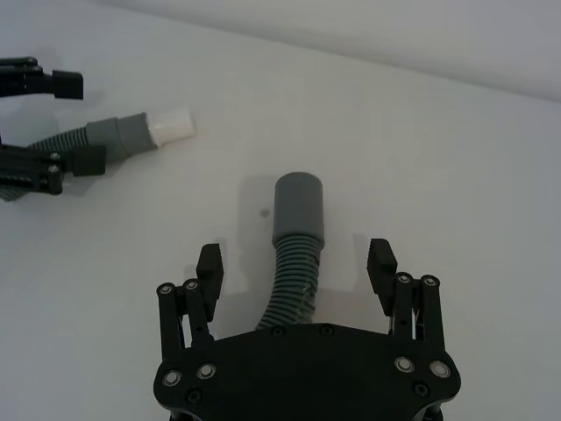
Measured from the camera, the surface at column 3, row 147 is 6.9 in away.
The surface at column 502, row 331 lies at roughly 6.6 in from the camera.
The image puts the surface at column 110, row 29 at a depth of 12.4 in.
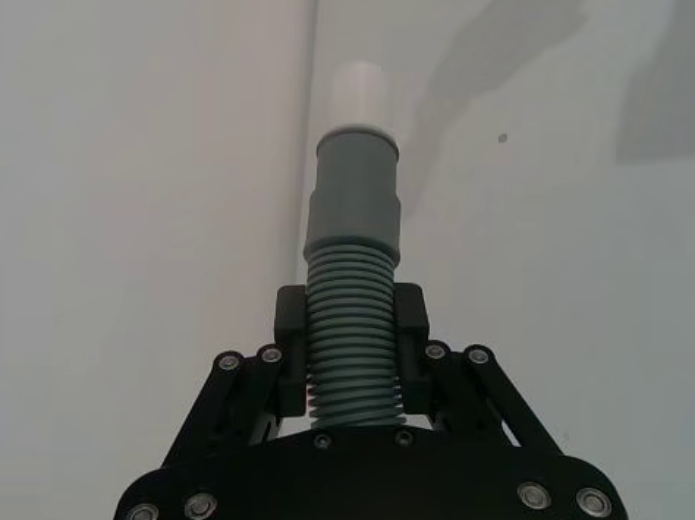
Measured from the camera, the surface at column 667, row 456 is 8.6 in away.
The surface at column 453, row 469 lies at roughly 3.8 in from the camera.
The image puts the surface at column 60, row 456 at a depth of 13.4 in.
